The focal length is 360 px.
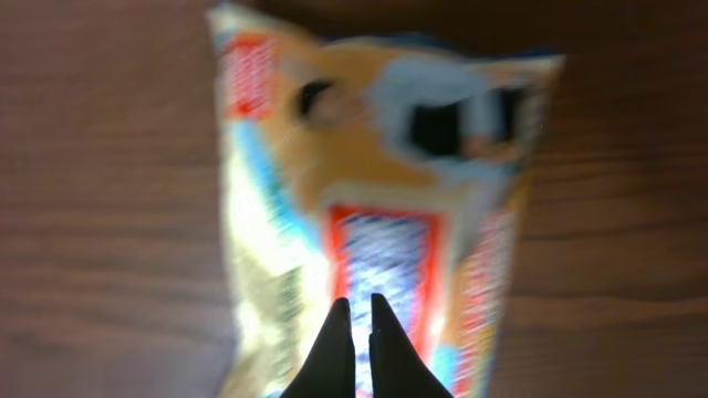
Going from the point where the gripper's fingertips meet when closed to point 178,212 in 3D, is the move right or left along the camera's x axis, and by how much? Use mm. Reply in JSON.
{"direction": "left", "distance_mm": 81}

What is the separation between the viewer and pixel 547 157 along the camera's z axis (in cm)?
16.5

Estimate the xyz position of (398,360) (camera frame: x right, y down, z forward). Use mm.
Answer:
(8, 29, 63)

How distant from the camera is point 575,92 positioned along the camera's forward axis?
0.528 feet

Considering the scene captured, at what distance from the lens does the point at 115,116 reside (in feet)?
0.531

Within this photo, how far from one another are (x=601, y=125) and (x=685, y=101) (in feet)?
0.126

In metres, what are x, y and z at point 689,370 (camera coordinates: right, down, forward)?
(0.169, 0.087, 0.178)

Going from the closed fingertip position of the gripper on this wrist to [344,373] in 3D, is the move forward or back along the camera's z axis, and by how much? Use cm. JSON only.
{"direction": "back", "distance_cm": 3.4}

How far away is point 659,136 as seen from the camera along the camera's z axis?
0.536ft

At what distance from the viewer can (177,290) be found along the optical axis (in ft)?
0.568

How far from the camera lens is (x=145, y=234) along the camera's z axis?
17.0 cm

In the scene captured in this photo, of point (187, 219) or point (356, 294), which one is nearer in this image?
point (356, 294)

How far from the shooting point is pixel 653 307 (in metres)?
0.174

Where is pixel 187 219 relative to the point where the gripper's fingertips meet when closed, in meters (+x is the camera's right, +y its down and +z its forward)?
(-0.077, -0.024, 0.074)

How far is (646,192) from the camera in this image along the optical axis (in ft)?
0.548

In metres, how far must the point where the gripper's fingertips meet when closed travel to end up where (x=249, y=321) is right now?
0.089

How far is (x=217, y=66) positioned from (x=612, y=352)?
0.768 feet

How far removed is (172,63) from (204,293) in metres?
0.108

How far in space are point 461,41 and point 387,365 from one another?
144 millimetres

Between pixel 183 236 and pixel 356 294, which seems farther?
pixel 183 236

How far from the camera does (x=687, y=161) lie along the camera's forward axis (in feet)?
0.542

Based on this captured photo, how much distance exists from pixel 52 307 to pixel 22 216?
4.7cm

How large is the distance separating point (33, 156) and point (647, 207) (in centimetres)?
28.8

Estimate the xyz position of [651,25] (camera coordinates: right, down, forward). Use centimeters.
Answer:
(13.3, -7.6, 15.7)
